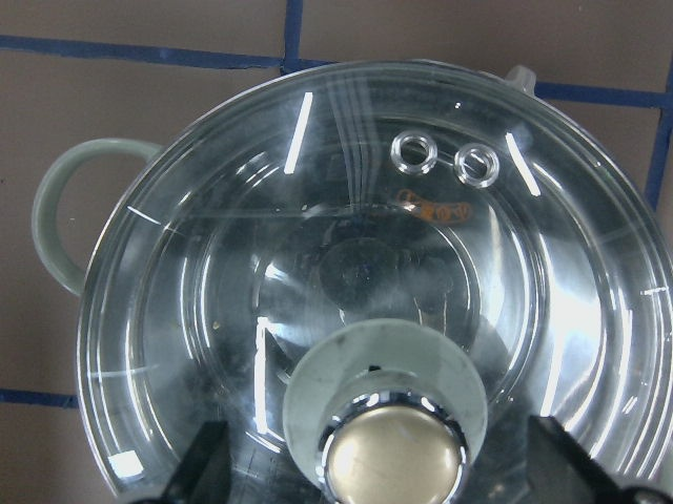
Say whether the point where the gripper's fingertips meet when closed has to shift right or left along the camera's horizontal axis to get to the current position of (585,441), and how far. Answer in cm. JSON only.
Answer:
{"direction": "right", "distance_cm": 9.3}

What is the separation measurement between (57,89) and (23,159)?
2.02 inches

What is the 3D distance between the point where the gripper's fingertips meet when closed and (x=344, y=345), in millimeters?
31

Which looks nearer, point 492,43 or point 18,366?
point 492,43

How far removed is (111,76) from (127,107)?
2.1 centimetres

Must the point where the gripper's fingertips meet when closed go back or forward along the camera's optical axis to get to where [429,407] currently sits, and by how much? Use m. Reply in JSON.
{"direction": "back", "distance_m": 0.023}

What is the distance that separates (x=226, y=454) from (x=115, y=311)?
8.5 centimetres

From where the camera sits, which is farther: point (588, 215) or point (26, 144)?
point (26, 144)

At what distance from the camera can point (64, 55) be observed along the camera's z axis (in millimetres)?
304

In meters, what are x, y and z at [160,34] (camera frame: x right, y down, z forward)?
(-0.114, -0.134, 0.301)

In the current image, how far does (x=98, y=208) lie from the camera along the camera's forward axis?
1.056 feet

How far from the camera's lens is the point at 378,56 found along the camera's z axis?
0.995 ft

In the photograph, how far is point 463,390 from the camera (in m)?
0.159

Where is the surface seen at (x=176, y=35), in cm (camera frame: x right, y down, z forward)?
(-10.4, -13.3, 30.1)

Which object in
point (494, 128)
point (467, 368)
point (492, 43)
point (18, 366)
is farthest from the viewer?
point (18, 366)

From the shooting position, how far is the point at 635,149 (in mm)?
312

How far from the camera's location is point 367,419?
0.135 meters

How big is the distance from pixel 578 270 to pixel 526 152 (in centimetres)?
5.7

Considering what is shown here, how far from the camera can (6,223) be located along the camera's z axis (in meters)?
0.324

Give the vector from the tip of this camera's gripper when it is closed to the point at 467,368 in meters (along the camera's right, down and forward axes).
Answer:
(0.031, -0.020, 0.003)

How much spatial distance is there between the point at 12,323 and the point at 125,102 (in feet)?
0.573

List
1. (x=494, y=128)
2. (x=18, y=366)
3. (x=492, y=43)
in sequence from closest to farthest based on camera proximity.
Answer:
(x=494, y=128) < (x=492, y=43) < (x=18, y=366)

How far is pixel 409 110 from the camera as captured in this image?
186 mm

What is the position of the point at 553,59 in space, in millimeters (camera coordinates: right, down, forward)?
(131, -119, 303)

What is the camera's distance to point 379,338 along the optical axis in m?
0.155

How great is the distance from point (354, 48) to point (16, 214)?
249 mm

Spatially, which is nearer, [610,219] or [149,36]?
[610,219]
